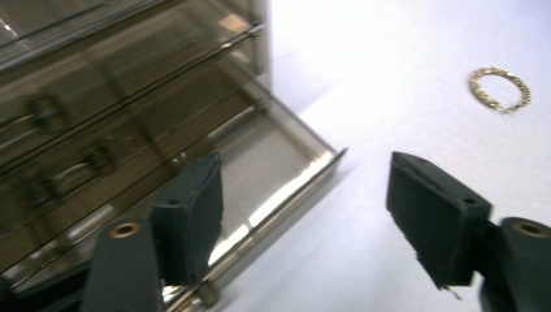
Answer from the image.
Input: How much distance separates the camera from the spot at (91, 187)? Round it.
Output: Close to 0.17 m.
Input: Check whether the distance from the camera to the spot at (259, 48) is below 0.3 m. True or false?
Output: True.
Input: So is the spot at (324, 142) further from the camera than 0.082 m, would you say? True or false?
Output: True.
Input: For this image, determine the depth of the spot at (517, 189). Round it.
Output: Somewhere near 0.18 m.
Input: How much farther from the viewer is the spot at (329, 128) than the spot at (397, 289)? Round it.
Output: by 0.05 m
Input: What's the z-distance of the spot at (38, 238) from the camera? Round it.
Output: It's 0.16 m away.
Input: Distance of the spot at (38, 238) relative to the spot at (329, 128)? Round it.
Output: Around 0.19 m.
